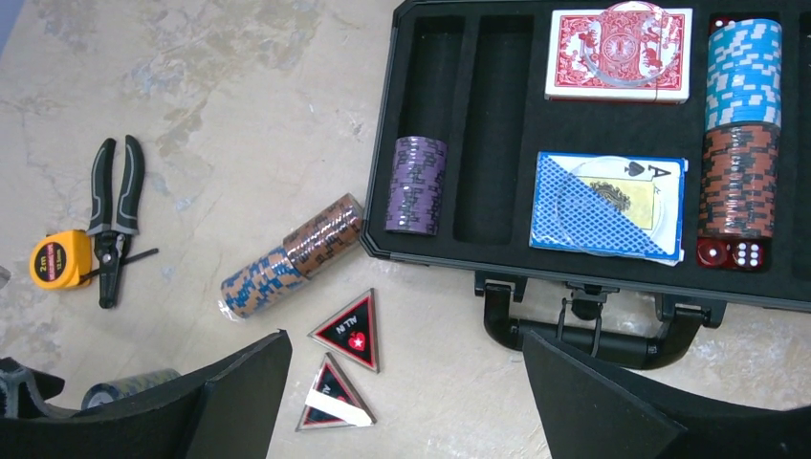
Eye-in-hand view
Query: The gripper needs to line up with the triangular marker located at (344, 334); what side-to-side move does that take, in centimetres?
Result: 5.4 centimetres left, approximately.
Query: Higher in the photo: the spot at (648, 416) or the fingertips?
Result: In the photo, the fingertips appear higher than the spot at (648, 416).
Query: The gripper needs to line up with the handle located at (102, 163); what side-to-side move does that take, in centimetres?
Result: 31.9 centimetres left, approximately.
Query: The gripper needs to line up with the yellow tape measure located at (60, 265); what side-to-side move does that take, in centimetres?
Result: 34.7 centimetres left, approximately.
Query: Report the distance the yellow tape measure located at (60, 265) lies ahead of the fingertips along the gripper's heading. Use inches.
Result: Approximately 8.0 inches.
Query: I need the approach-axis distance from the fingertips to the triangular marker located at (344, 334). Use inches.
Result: Still 4.8 inches.
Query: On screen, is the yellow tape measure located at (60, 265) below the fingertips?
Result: No.
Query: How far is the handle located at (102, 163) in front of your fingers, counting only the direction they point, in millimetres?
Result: That'd be 289 millimetres.
